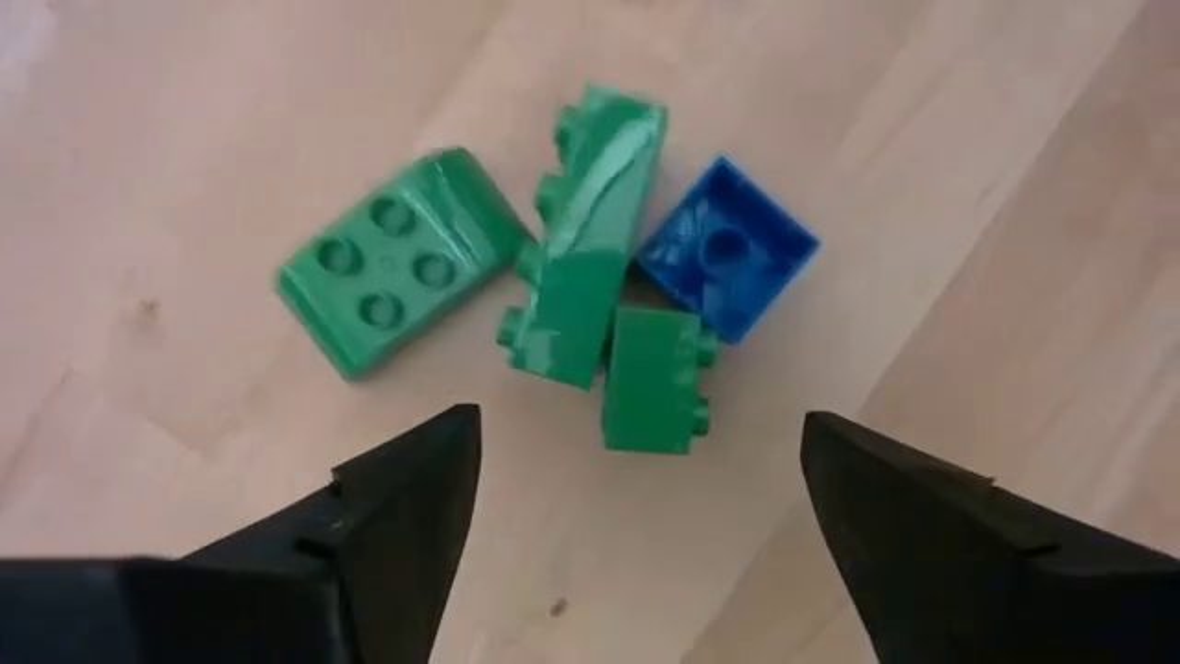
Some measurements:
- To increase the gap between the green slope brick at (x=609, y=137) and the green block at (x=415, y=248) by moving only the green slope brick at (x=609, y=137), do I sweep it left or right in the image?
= right
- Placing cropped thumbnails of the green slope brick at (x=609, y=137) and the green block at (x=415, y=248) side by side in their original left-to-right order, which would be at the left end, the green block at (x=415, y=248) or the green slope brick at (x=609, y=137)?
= the green block
